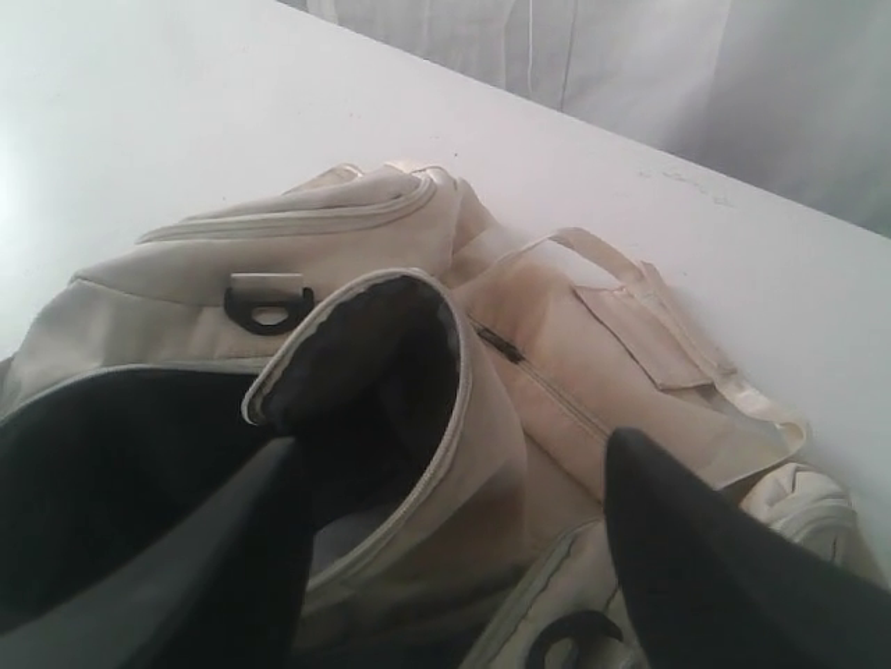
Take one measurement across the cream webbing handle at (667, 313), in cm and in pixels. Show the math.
Actual size ≈ 21.8 cm
Edge pixels: (570, 229), (807, 434)
Size in the image = √((807 - 570)² + (434 - 229)²) = 313 px
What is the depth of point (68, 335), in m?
0.354
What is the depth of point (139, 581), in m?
0.078
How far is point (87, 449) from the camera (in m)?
0.385
